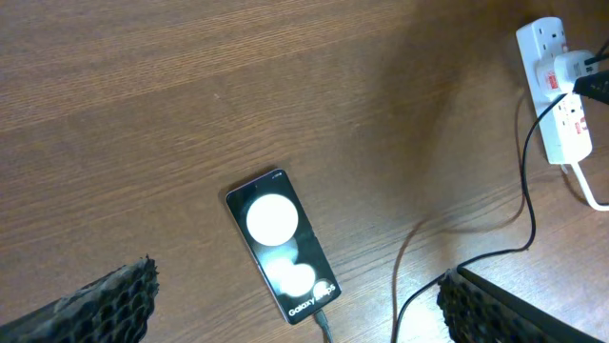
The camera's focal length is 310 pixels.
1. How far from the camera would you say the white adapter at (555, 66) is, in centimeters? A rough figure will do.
40 centimeters.
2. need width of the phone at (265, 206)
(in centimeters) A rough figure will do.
7 centimeters.
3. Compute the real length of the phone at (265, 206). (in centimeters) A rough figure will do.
16 centimeters.
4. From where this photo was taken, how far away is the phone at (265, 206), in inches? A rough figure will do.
13 inches.
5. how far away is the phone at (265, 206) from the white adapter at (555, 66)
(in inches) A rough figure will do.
16 inches.
